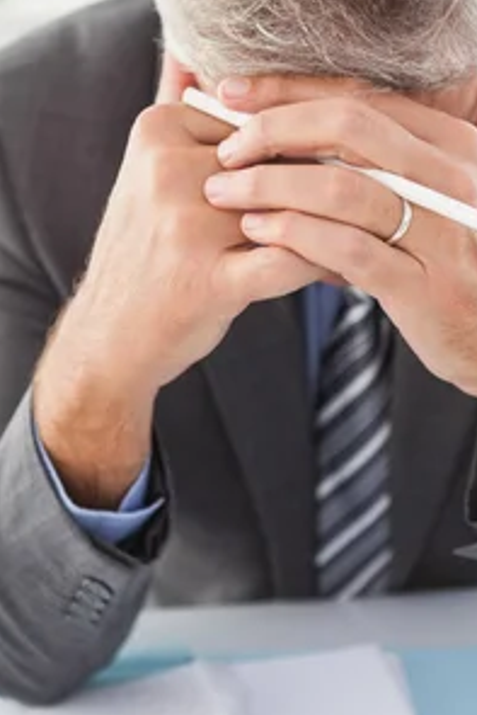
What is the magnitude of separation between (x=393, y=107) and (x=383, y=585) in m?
0.52

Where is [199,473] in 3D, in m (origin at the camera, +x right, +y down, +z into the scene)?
(-0.03, 0.10, 1.27)

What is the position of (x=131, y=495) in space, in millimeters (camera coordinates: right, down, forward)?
(-76, 99, 1044)

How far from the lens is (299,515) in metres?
1.25

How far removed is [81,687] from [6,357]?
0.29 metres

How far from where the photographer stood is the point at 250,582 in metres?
1.31

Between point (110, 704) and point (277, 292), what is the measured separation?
0.33 m

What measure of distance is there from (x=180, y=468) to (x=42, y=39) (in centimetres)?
39

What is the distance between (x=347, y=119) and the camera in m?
0.85

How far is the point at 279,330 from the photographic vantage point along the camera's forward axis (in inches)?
46.8

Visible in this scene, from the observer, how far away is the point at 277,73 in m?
0.90

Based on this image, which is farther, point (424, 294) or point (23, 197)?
point (23, 197)

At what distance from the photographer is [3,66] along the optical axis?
1255 millimetres

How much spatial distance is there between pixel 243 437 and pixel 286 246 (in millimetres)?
374

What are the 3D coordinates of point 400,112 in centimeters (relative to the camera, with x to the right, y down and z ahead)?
(10, -15, 89)

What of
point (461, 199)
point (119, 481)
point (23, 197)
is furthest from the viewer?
point (23, 197)

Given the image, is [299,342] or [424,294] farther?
[299,342]

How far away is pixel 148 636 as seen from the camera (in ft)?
3.72

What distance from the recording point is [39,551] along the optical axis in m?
1.01

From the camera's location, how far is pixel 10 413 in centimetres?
118

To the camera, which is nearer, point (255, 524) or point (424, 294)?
point (424, 294)

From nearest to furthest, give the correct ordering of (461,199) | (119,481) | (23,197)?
1. (461,199)
2. (119,481)
3. (23,197)

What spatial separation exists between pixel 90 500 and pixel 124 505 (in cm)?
2
